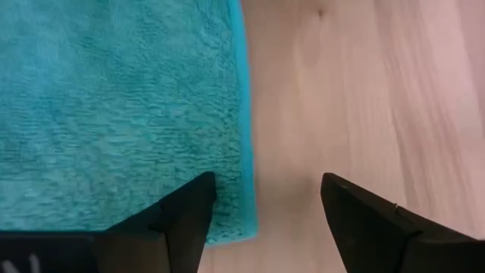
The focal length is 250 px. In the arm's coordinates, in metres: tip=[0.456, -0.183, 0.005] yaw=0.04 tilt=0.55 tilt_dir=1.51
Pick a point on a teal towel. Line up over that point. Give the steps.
Teal towel: pixel (125, 78)
Going straight down, the gripper lands at: (266, 182)
Gap right in the image: about -0.065 m
Gap up in the image: about 0.047 m
Image right, in the arm's axes = (cos(yaw), sin(yaw)) = (cos(0.04), sin(0.04)) = (0.999, 0.040)
Image up, in the arm's axes = (-sin(yaw), cos(yaw)) = (-0.040, 0.999)
Move = gap right * image right + gap up * image up = -0.065 * (0.999, 0.040) + 0.047 * (-0.040, 0.999) = (-0.067, 0.044) m
Target = tip + move = (0.456, -0.183) + (-0.067, 0.044) = (0.389, -0.139) m
Distance to move = sqrt((-0.067)^2 + 0.044^2) = 0.080 m
Lined up to begin with (within 0.02 m)? 0.080 >= 0.02, so no
